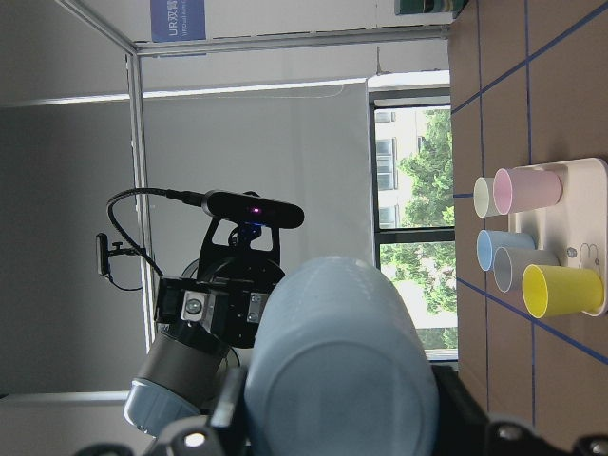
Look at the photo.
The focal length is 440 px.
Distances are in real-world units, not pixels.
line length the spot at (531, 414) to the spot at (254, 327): 31.0 in
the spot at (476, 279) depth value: 44.6 in
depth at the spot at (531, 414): 33.6 in
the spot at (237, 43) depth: 53.6 in
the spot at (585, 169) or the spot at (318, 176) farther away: The spot at (318, 176)
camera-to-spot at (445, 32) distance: 49.4 in
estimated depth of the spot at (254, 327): 11.7 in
